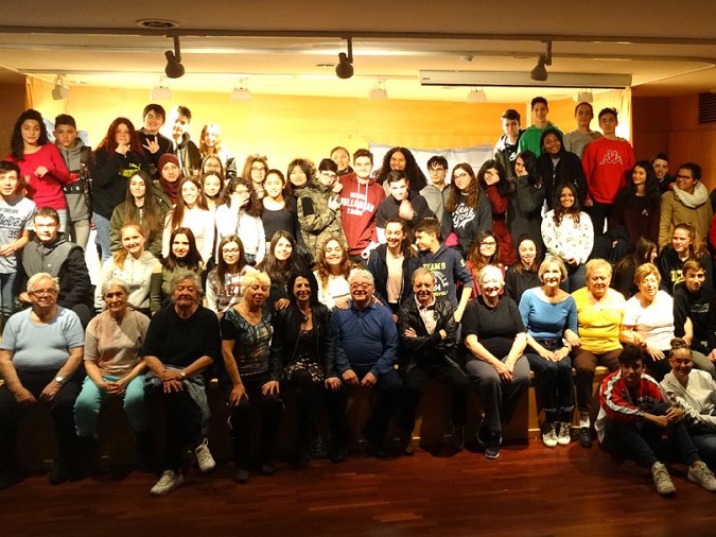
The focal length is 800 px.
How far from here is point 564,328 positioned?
5.87 m

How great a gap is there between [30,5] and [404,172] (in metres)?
3.14

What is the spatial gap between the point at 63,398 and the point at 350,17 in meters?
2.97

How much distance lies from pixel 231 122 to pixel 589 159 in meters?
4.36

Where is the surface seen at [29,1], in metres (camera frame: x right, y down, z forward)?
(-1.85, -1.50, 4.53)

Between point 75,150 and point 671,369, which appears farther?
point 75,150

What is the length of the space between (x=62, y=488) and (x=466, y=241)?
3.55 meters

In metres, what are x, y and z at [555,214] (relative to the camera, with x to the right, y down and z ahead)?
(1.62, -0.44, 6.55)

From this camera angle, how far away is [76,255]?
18.7ft

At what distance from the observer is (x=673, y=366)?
5.21m

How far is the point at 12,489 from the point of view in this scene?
16.2 ft

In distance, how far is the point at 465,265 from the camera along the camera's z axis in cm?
622

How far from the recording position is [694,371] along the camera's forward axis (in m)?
5.26

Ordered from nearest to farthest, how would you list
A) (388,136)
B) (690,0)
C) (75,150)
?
(690,0) → (75,150) → (388,136)

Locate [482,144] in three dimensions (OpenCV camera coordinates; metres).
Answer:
(1.62, -1.62, 10.43)

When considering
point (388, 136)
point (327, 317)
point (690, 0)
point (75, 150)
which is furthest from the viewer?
point (388, 136)

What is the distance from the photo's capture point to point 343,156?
7.21 meters

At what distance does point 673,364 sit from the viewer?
17.0 ft

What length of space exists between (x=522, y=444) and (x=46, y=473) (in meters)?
3.24

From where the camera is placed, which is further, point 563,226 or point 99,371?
point 563,226

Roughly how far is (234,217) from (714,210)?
4405 millimetres

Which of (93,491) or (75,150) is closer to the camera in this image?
(93,491)

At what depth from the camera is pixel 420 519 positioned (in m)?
4.48
